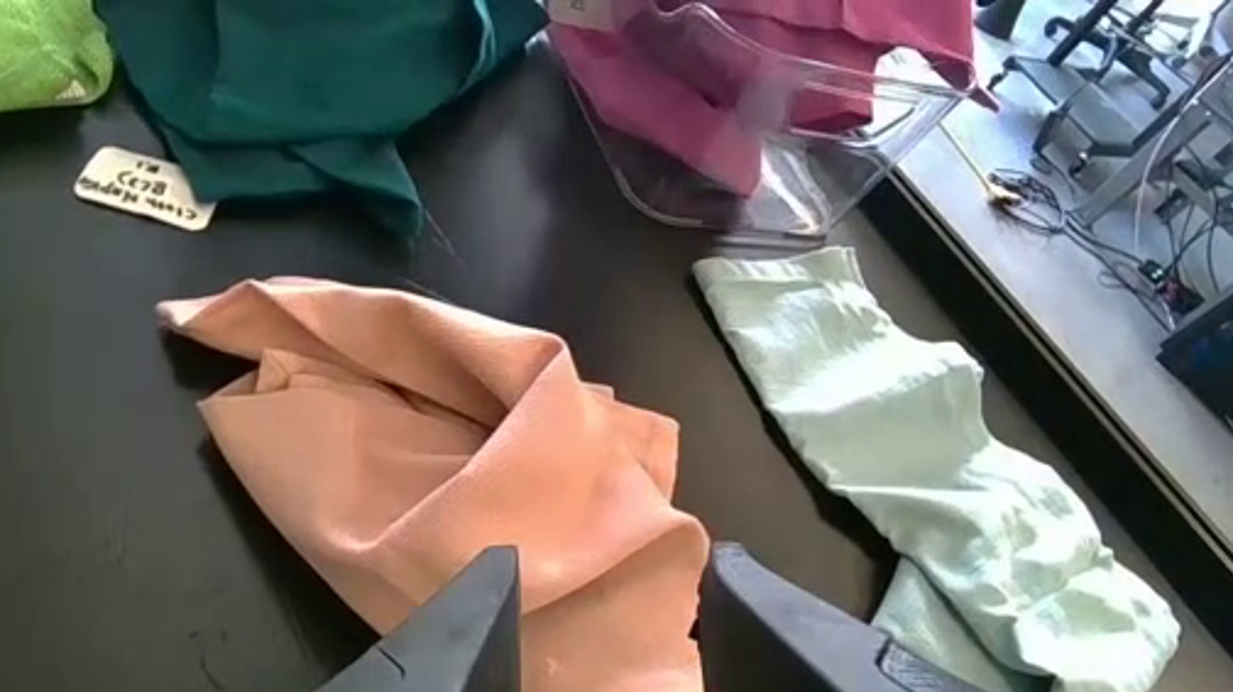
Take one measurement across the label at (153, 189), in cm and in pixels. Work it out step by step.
Physical size ≈ 5.0 cm
Edges: (84, 169), (213, 207)
Size in the image = √((213 − 84)² + (207 − 169)²) = 134 px
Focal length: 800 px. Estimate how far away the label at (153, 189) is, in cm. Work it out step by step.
Depth = focal length × physical size ÷ size in the image = 800 × 5.0 ÷ 134 = 29.9 cm
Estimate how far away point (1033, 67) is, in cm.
330.7
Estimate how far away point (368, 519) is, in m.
0.226
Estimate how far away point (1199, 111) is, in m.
2.613
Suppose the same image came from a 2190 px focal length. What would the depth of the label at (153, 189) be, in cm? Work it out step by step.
Depth = focal length × physical size ÷ size in the image = 2190 × 5.0 ÷ 134 = 81.7 cm
